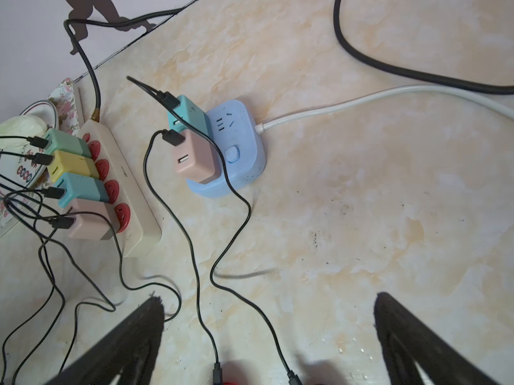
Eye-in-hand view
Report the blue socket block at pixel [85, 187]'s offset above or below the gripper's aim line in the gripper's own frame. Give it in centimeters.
down 3.8 centimetres
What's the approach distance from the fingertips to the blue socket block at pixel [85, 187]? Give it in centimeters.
approx. 18.0 centimetres
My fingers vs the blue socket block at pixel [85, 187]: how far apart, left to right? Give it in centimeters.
left 23.6 centimetres
